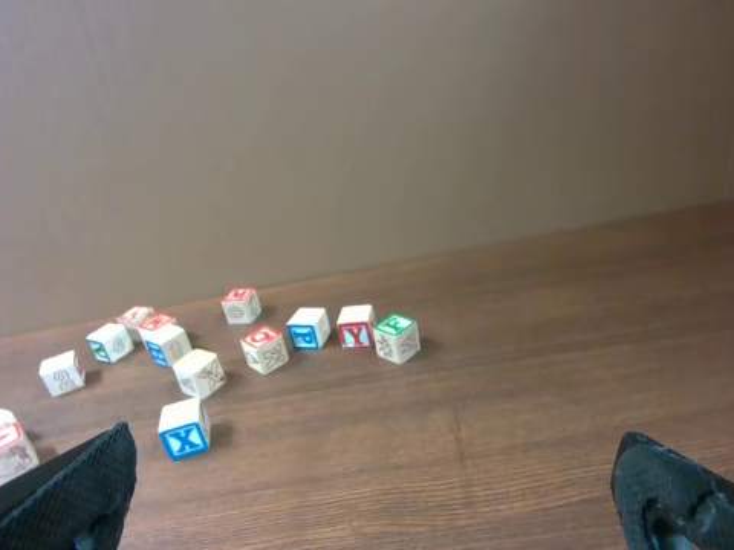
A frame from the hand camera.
the point at (711, 220) further than 30 inches from cam
Answer:
no
Tell me if the point at (540, 268) is beyond 30 inches from the camera.
Answer:
no
When you look at this photo, can you tell me which of the two, the point at (647, 213) or the point at (387, 304), is positioned farther away from the camera that took it? Use a full sentence.
Answer:
Of the point at (647, 213) and the point at (387, 304), the one with the larger depth is the point at (647, 213).
Estimate depth: the point at (505, 321). (in inches) Use a full sentence.
Answer:
The depth of the point at (505, 321) is 18.3 inches.
